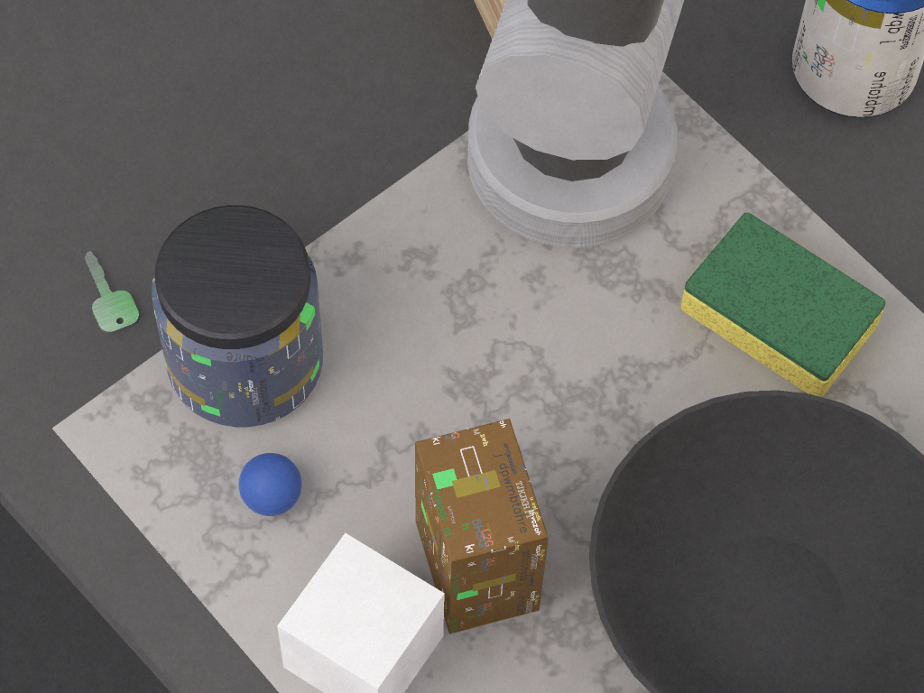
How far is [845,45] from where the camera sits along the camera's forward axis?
1268 mm

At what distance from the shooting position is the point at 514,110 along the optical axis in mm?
1190

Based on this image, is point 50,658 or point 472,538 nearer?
point 472,538

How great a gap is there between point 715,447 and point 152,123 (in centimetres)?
38.3

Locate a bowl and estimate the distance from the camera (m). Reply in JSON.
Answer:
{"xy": [765, 550], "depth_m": 1.194}

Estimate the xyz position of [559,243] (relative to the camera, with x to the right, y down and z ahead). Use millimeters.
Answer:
(54, -58, 1274)

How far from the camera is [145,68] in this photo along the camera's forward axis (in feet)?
4.381

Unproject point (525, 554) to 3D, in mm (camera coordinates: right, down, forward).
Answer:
(31, 101, 1105)

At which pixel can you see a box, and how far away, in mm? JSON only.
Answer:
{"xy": [480, 525], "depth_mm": 1095}

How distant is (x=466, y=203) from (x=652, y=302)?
0.122 meters

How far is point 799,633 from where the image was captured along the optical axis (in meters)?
1.172

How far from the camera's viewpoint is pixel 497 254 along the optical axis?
128.0 cm

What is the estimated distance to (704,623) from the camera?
1174 millimetres

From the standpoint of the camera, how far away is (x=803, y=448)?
3.899 feet

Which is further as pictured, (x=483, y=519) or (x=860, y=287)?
(x=860, y=287)

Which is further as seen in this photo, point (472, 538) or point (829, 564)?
point (829, 564)

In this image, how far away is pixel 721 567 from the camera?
3.900ft

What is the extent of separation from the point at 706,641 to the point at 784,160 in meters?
0.301

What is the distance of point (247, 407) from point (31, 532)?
136 mm
